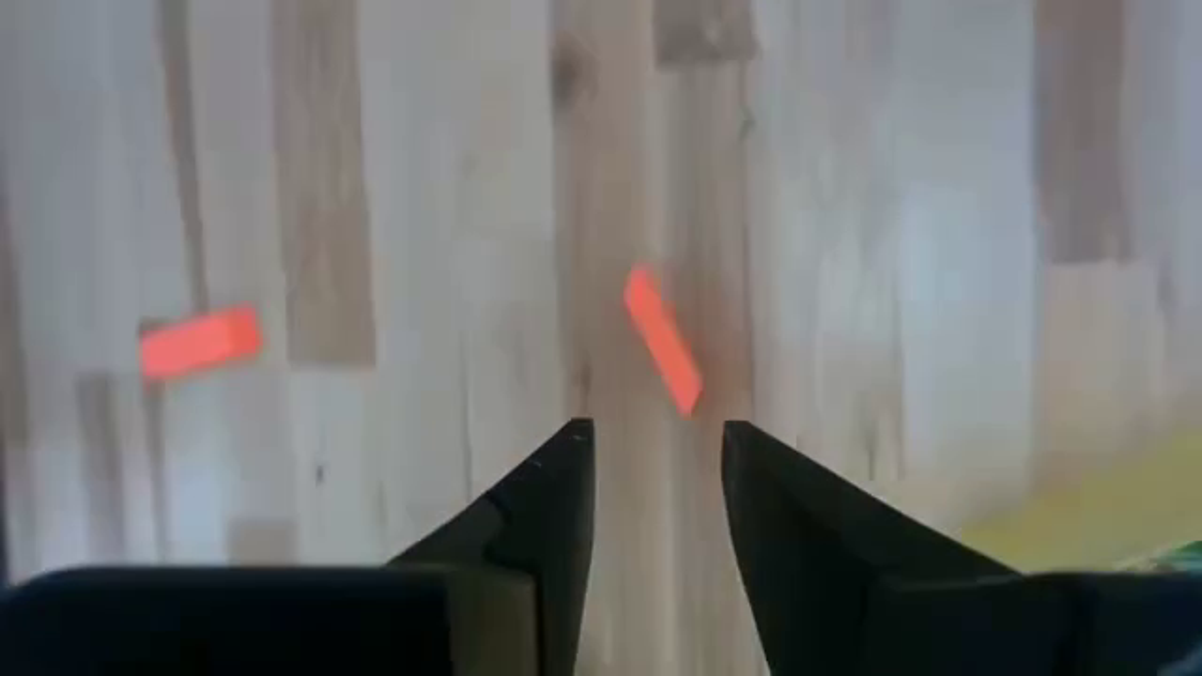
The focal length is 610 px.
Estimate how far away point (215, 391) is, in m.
0.29
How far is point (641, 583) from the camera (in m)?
0.25
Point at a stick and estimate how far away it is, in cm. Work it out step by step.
Pixel: (662, 338)
Edge pixels: (629, 273), (696, 403)
Span in the image = √((696 - 629)² + (403 - 273)²) = 146 px
True span ≈ 5.9 cm
Distance from the camera = focal length × true span / span in the image = 610 × 5.9 / 146 = 24.7 cm
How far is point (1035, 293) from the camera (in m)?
0.21
